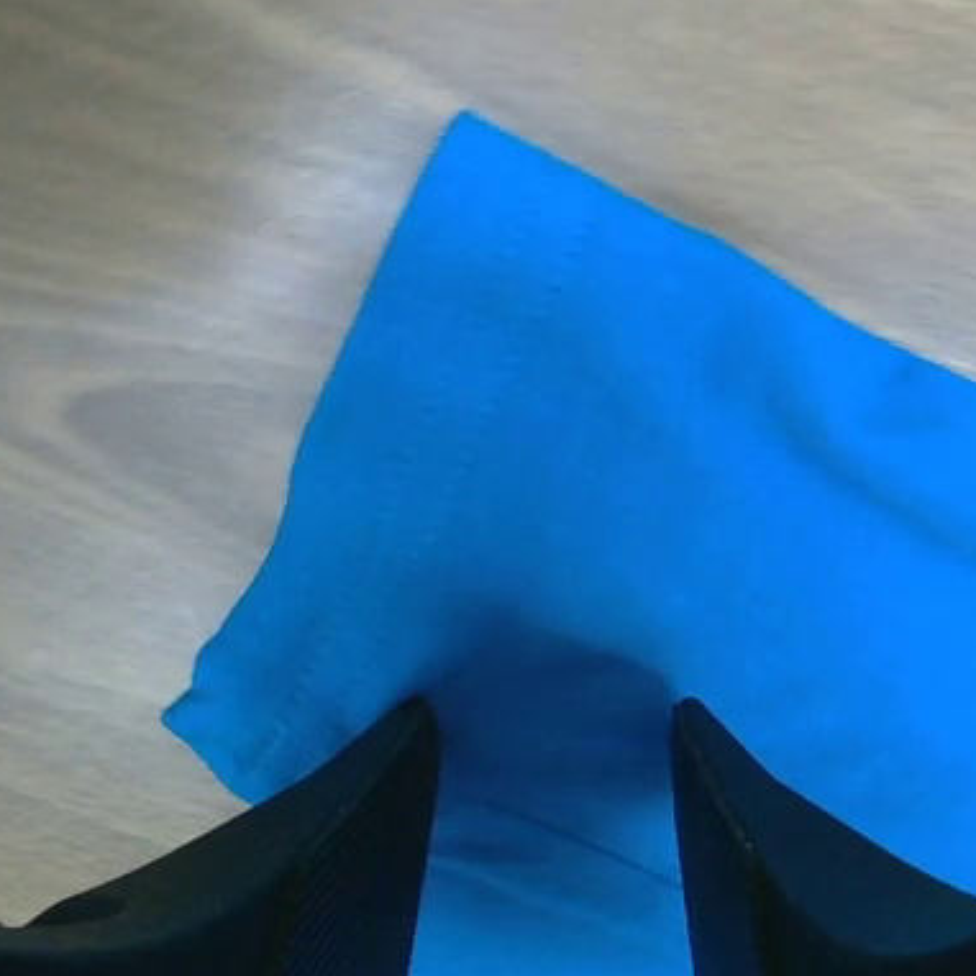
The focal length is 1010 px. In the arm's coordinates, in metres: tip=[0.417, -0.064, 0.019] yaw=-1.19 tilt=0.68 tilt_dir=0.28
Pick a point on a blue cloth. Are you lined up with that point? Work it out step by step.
Blue cloth: pixel (608, 482)
Spot straight below the gripper: (549, 708)
Offset right in the picture ≈ 0.009 m
Offset up in the picture ≈ 0.033 m
Picture right, in the arm's axes = (cos(yaw), sin(yaw)) = (cos(-1.19), sin(-1.19)) = (0.372, -0.928)
Picture up, in the arm's axes = (-sin(yaw), cos(yaw)) = (0.928, 0.372)
Move = offset right × picture right + offset up × picture up = 0.009 × (0.372, -0.928) + 0.033 × (0.928, 0.372) = (0.034, 0.004) m
New position = tip + move = (0.417, -0.064) + (0.034, 0.004) = (0.451, -0.060) m
Distance to move = √(0.034² + 0.004²) = 0.034 m
Lined up (within 0.02 m)? 0.034 ≥ 0.02, so no
